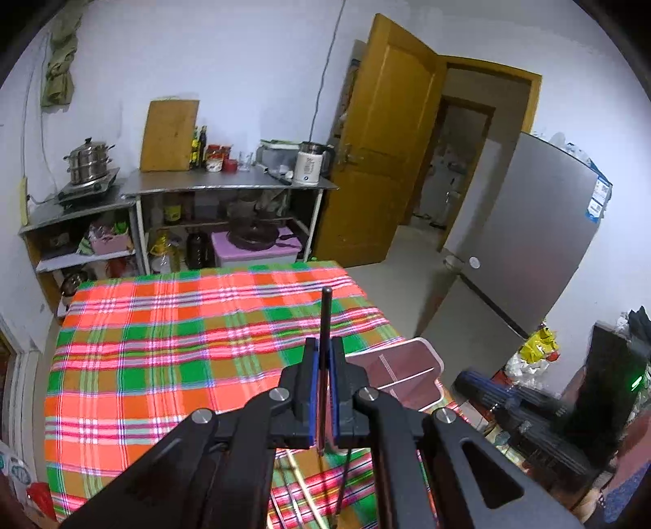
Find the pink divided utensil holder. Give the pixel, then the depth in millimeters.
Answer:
(401, 370), 366 millimeters

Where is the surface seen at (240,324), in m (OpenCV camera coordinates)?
(-0.156, 0.086, 0.459)

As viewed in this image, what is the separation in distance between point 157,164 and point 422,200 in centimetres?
336.1

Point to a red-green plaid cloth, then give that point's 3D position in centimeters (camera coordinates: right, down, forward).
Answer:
[183, 346], at (-24.5, 11.8, 38.6)

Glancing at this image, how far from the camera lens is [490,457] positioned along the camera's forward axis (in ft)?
0.137

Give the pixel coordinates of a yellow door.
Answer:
(379, 143)

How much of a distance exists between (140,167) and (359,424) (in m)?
1.641

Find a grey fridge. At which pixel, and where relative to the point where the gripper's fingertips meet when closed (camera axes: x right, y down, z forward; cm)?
[529,244], offset (86.6, -18.1, 63.8)

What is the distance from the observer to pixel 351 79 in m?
1.361

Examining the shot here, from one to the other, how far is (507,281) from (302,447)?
3.794 ft

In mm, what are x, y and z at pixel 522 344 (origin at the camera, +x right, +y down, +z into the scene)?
(894, 285, 821)

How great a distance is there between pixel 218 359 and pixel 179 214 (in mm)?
1256

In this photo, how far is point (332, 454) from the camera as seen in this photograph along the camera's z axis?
0.305 metres

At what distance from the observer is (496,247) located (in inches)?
35.68

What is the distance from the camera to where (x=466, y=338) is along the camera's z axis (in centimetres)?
108.5

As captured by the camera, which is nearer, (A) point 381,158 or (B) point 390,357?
(B) point 390,357

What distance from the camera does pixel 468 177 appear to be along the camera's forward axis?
2.404 metres

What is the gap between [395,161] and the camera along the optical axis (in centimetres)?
163.3

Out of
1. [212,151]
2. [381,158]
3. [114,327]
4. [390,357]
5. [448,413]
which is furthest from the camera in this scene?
[381,158]

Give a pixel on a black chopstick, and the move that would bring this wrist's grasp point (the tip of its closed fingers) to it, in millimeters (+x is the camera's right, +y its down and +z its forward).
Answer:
[326, 318], offset (2, -17, -17)

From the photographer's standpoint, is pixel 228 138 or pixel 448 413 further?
pixel 228 138

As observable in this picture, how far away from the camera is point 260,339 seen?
444 mm
